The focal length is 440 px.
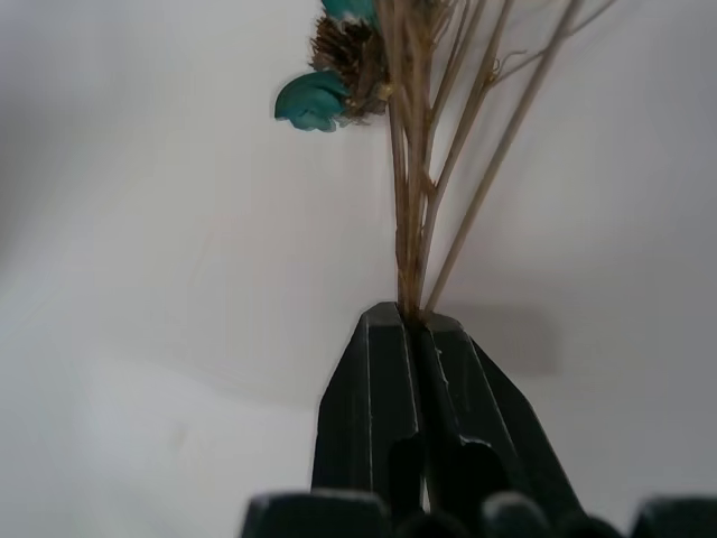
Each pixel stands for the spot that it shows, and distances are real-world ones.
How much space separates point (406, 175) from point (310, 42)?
0.052m

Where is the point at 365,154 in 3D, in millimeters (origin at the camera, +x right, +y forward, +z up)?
(3, 117, 31)

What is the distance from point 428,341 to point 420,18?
0.065 metres

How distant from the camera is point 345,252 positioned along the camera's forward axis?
11.7 centimetres

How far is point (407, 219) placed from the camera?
0.308 ft

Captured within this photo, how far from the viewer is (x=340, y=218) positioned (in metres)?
0.118

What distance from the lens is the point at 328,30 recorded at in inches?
4.02

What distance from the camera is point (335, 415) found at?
0.209 ft

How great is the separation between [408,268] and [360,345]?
2.3 cm

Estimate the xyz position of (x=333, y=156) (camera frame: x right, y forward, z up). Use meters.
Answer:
(-0.006, 0.119, 0.031)

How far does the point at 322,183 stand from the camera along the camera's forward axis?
12.0cm

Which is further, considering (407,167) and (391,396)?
(407,167)

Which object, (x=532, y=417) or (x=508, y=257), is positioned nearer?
(x=532, y=417)

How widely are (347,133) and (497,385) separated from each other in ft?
0.253

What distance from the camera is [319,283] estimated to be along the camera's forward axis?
119 millimetres

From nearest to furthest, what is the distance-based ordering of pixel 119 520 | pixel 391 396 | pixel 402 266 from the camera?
pixel 391 396
pixel 402 266
pixel 119 520

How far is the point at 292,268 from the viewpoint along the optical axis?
0.398 ft

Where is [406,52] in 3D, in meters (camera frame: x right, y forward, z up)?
(0.011, 0.093, 0.046)

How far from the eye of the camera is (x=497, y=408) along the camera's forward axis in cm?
6.6

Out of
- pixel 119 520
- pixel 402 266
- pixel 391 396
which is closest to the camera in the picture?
pixel 391 396

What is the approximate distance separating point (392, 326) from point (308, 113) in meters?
0.057

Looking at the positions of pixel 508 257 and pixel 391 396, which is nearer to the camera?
pixel 391 396
